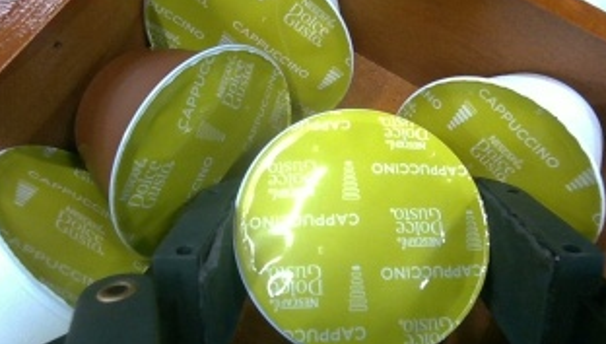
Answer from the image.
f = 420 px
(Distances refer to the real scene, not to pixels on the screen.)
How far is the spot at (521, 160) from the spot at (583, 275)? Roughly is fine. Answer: Somewhere around 3 centimeters.
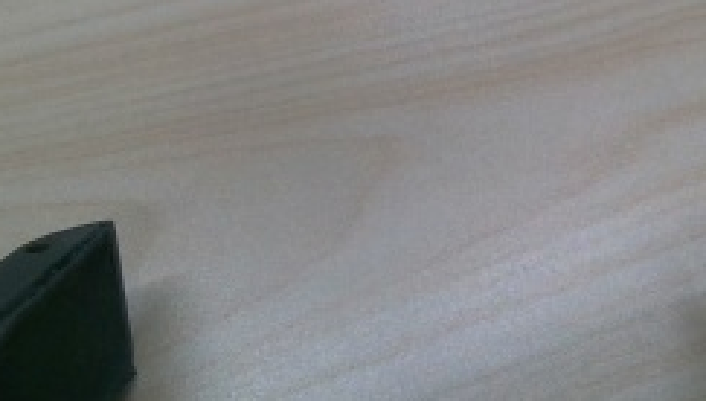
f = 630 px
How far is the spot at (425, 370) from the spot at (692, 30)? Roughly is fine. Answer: Somewhere around 9 centimeters.
